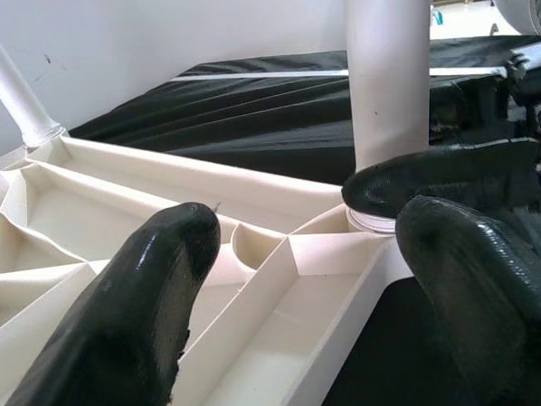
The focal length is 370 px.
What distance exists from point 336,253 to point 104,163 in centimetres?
33.1

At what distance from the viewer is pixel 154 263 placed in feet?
0.22

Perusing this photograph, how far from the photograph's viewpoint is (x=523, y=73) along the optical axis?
0.16 metres

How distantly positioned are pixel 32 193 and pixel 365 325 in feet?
1.30

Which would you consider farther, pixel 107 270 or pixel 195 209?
pixel 195 209

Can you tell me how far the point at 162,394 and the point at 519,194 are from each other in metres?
0.15

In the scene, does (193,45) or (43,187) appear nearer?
(43,187)

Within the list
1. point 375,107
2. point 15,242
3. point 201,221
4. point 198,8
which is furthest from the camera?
point 198,8

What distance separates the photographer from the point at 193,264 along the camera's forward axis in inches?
3.37

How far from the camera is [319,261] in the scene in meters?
0.22

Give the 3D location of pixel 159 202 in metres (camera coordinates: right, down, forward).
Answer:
(-0.094, -0.001, 0.318)

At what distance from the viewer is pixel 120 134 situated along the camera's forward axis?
568 mm

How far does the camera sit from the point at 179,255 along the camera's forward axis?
2.98 inches

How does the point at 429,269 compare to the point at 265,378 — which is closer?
the point at 429,269

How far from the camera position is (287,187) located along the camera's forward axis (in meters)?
0.27

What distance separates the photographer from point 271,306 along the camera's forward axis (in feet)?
0.68

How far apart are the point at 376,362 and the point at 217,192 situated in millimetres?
194

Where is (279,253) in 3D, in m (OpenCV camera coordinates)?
(0.006, 0.029, 0.209)

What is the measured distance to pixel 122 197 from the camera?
13.73 inches

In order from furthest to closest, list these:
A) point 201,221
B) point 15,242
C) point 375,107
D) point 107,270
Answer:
1. point 15,242
2. point 375,107
3. point 201,221
4. point 107,270

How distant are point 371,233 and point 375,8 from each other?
11.0cm

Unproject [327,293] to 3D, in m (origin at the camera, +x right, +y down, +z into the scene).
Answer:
(0.032, 0.051, 0.209)

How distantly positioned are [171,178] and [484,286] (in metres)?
0.33
